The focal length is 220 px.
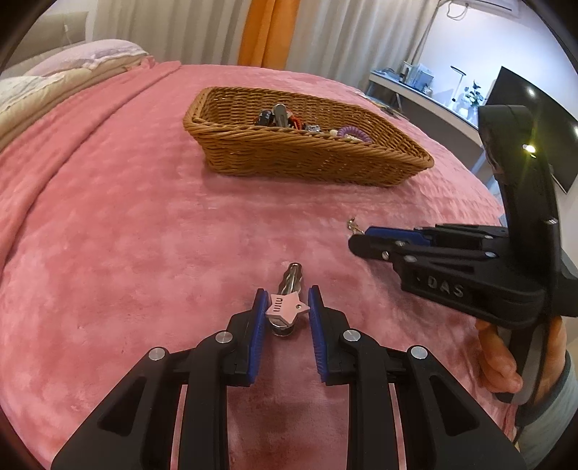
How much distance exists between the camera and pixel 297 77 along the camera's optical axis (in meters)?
0.889

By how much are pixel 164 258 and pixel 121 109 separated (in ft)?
1.407

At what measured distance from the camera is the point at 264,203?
0.190m

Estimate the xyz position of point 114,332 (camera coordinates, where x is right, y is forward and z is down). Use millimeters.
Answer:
(-99, 89, 53)

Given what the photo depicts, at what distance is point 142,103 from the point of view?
1.100 feet

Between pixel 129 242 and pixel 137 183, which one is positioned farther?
pixel 137 183

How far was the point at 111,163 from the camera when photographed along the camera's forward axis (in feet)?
0.602

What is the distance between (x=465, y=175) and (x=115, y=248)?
0.794 m

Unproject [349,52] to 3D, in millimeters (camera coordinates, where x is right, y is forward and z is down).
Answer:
(555, 1453, -1719)

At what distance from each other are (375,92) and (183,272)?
2.469 m

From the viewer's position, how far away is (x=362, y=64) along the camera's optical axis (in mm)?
1549

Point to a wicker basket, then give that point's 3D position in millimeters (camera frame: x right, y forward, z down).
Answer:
(289, 159), at (0, 199, -75)

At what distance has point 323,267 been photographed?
0.512 feet

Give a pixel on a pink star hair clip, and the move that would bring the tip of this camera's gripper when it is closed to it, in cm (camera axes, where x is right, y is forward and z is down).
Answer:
[287,306], offset (-0.1, -1.8, 0.0)

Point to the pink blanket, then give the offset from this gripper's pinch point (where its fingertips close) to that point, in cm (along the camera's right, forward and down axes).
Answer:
(126, 217), offset (-13.0, 1.3, -5.3)

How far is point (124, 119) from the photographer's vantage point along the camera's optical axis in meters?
0.268

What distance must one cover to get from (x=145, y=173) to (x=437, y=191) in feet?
1.379

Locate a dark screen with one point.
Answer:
[539,119]

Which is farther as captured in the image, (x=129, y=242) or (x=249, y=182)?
(x=249, y=182)

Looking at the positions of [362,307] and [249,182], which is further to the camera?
[249,182]

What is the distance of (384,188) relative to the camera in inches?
10.17
